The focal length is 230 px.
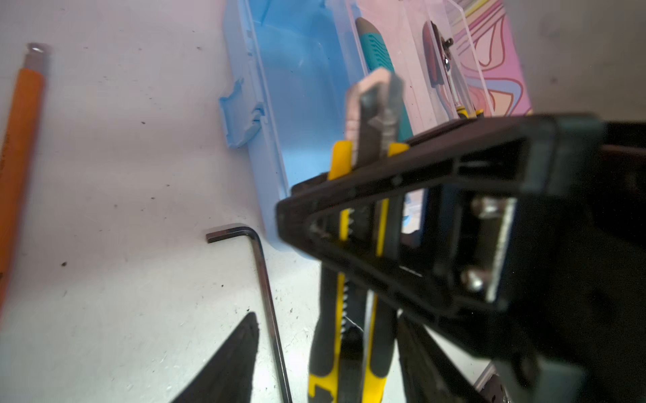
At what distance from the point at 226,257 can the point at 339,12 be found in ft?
0.82

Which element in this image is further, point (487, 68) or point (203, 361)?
point (487, 68)

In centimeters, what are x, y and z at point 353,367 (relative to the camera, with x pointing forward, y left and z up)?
(10.4, -1.3, -7.3)

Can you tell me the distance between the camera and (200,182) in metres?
0.20

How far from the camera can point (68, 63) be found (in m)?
0.17

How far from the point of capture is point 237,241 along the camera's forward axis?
21.2 centimetres

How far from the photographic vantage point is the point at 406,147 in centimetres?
8.1

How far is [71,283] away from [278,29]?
306mm

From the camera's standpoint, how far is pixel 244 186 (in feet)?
0.74

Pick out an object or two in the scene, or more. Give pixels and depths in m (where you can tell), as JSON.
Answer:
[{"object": "table", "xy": [104, 209], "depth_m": 0.166}, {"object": "yellow-black utility knife", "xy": [352, 348]}]

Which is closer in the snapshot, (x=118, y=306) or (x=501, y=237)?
(x=501, y=237)

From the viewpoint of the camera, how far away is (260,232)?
226 mm

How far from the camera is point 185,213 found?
0.19m

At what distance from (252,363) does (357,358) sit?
0.05m

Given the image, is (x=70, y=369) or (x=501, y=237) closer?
(x=501, y=237)

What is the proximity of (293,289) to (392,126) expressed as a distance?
0.20m

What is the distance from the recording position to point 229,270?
203mm

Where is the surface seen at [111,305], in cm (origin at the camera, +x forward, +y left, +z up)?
(15.8, 15.0, -7.0)
